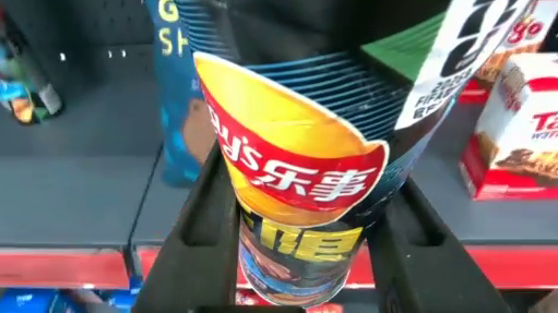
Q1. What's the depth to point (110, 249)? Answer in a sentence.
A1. Point (110, 249) is at a depth of 338 mm.

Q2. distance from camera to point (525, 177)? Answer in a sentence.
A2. Point (525, 177) lies at roughly 313 mm from the camera.

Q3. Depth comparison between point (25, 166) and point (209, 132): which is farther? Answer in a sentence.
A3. Comparing point (209, 132) and point (25, 166), the more distant object is point (25, 166).

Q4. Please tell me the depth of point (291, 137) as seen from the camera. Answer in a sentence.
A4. From the viewpoint of this photo, point (291, 137) is 60 mm away.

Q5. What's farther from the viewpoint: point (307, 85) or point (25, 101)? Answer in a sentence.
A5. For point (307, 85) versus point (25, 101), the deeper object is point (25, 101).

